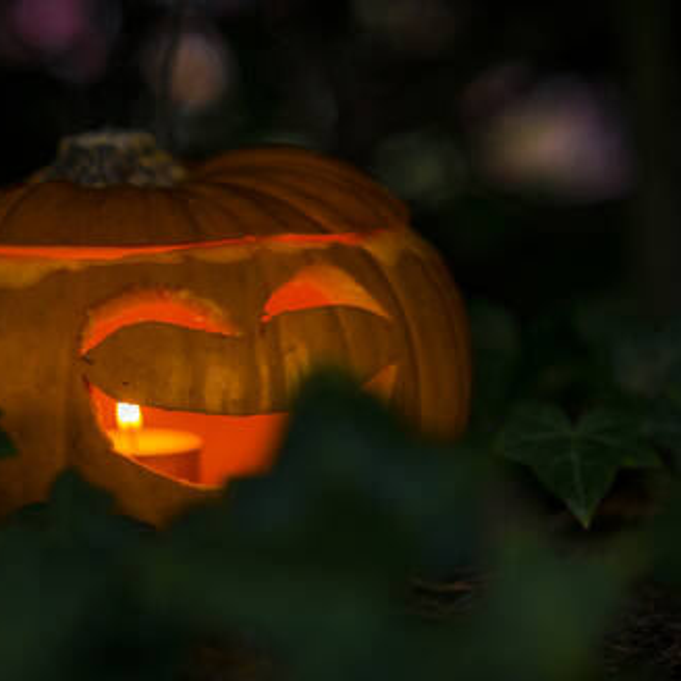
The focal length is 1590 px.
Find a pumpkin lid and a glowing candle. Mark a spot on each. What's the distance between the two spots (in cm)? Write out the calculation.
Pumpkin lid: at (160, 198), depth ≈ 63.7 cm
Glowing candle: at (156, 445), depth ≈ 64.8 cm
Offset in the image plane ≈ 10.0 cm
Depth offset = 64.8 - 63.7 = 1.1 cm
Straight-line distance = sqrt(offset in the image plane^2 + depth offset^2) = sqrt(10.0^2 + 1.1^2) = 10.1 cm
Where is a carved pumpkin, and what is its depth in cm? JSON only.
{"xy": [146, 314], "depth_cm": 63.5}
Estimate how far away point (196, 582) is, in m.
0.408
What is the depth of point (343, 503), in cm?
40.6
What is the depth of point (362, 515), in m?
0.406
